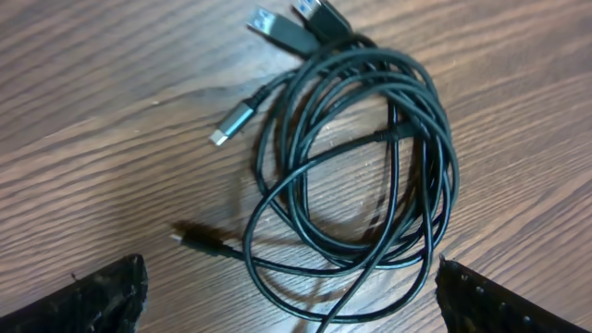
Input: How far to go forward till I'm level with the silver-tipped plug near (232, 122) (cm)? Round it. Format: JSON
Output: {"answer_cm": 9}
Input: How far to go forward till I'm level with the small plug near (195, 240) (cm)? Round it. Format: JSON
Output: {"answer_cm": 7}
Input: How far to go forward till I'm level with the coil near (446, 176) (cm)? Round it. Format: JSON
Output: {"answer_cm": 9}
Input: To center the gripper's aim on the silver-tipped plug near (232, 122), which vertical direction in the camera picture? Format: JSON
Output: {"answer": "up"}
Input: Left/right offset of the coil near (446, 176) with respect to the end effector (cm)? Round it. Format: JSON Count right as positive.
Output: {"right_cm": 9}
Input: Is the small plug near (195, 240) rightward of where the gripper currently is? Format: JSON
Output: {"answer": false}
